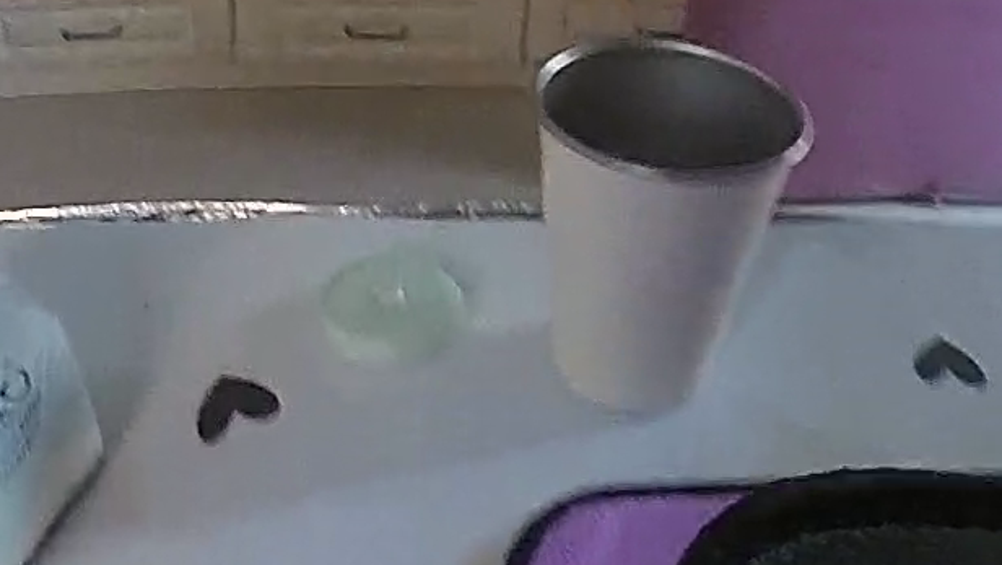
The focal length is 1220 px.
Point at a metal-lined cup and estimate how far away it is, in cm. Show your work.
Position in the image: (648, 305)
Edge pixels: (670, 39), (690, 392)
Size in the image = sqrt((690 - 670)**2 + (392 - 39)**2) = 354 px
Actual size ~ 11.7 cm
Distance from the camera = focal length * actual size / size in the image = 1220 * 11.7 / 354 = 40.3 cm
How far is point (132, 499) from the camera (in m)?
0.351
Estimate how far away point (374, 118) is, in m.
1.913
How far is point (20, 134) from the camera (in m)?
1.768
